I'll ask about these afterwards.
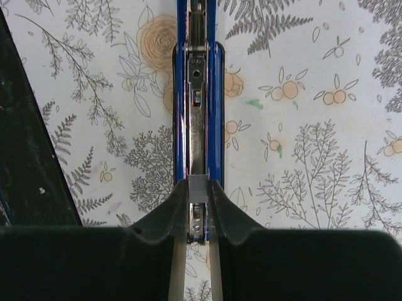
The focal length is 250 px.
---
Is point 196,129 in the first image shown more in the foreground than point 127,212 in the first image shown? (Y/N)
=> Y
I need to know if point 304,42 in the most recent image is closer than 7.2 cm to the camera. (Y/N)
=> N
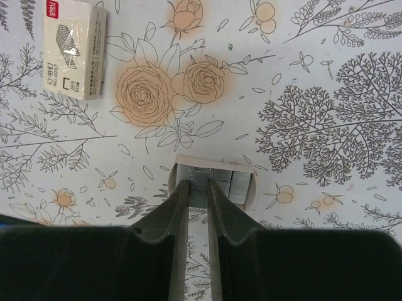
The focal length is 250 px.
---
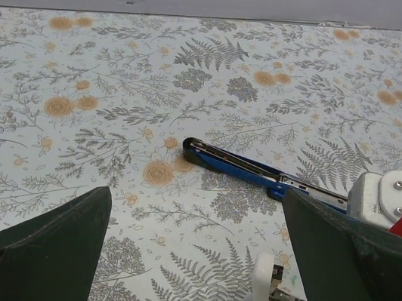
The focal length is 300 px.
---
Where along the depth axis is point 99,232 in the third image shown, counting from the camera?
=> Estimated at 13.2 cm.
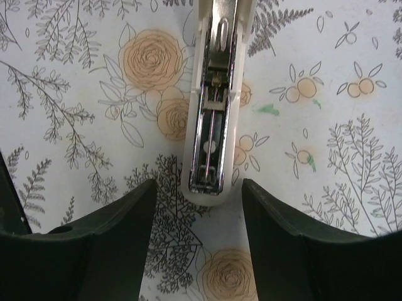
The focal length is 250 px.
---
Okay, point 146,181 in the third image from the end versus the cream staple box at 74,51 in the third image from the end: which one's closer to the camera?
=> the cream staple box at 74,51 in the third image from the end
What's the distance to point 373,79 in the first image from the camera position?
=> Roughly 17.6 cm from the viewpoint.
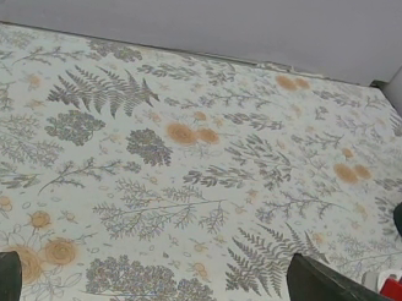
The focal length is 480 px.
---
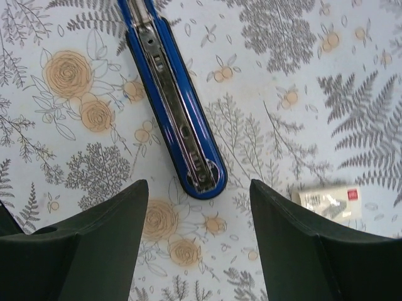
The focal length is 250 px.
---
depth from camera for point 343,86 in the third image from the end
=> The camera is 15.1 cm from point 343,86 in the third image from the end.
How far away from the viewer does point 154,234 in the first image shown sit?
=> 7.0 cm from the camera.
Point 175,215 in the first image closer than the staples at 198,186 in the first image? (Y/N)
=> Y
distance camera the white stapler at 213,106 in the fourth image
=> Roughly 12.8 cm.
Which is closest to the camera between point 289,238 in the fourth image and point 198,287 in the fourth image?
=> Should be point 289,238 in the fourth image.
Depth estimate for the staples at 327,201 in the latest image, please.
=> Looks like 20.7 cm.
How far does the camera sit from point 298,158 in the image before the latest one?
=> About 69.6 cm from the camera.
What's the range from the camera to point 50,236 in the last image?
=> 6.4 cm or so.
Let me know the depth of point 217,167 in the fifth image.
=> Roughly 60.5 cm.
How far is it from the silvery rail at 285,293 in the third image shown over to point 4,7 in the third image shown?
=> I'd say 64.9 cm.
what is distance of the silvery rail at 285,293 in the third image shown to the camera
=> Its depth is about 30.6 cm.
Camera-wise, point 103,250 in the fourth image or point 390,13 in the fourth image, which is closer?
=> Point 103,250 in the fourth image is closer.
